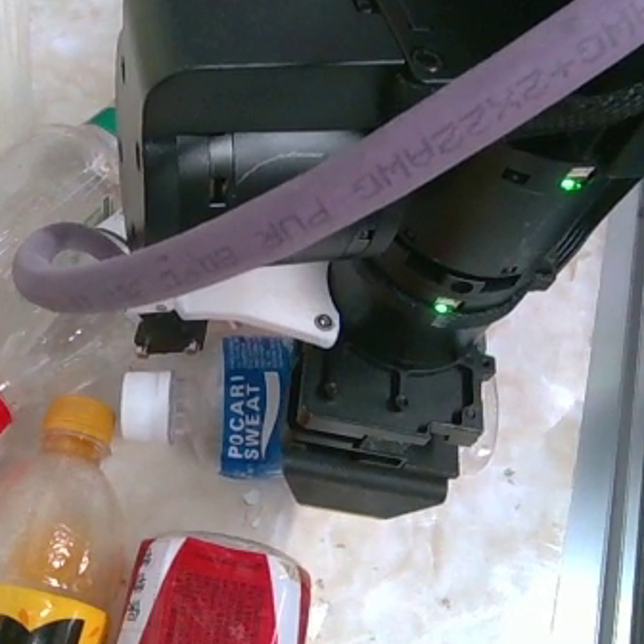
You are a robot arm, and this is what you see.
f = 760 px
Is the crushed red-labelled bottle at 209,618 lost if only the left half of the frame is kept?
no
To centre the crushed red-labelled bottle at 209,618 in the photo, should the camera be panned left or right?
left
